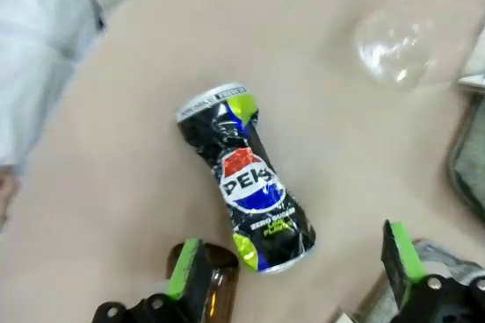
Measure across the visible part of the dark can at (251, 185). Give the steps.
Actual span ≈ 12.8 cm
Opposite edges: (207, 92), (289, 266)
Span in the image = √((289 − 207)² + (266 − 92)²) = 192 px
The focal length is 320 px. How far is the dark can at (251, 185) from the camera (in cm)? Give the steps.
Depth = focal length × actual span / span in the image = 320 × 12.8 / 192 = 21.3 cm
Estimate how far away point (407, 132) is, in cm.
27.5
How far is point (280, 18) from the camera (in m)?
0.252
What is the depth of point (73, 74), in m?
0.229
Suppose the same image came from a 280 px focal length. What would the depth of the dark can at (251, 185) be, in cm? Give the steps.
Depth = focal length × actual span / span in the image = 280 × 12.8 / 192 = 18.7 cm
